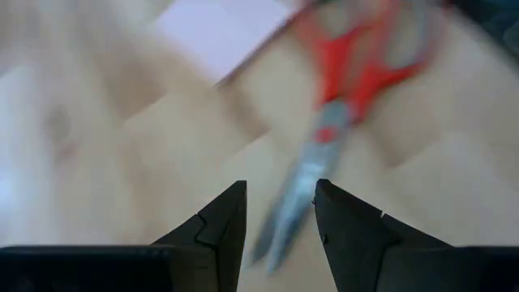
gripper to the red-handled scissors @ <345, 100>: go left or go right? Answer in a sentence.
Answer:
The lateral correction needed for the red-handled scissors @ <345, 100> is to the right.
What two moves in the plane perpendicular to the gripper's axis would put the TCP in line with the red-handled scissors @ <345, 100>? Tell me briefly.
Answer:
Move the gripper 1.6 in right and 1.1 in up.
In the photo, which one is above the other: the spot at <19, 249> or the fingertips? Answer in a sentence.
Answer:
In the photo, the fingertips are above the spot at <19, 249>.
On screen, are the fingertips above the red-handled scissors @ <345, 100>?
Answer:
No.
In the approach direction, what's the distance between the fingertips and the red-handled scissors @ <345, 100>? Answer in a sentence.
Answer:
Projected onto the approach axis, the distance from the fingertips to the red-handled scissors @ <345, 100> comes to 2.6 in.
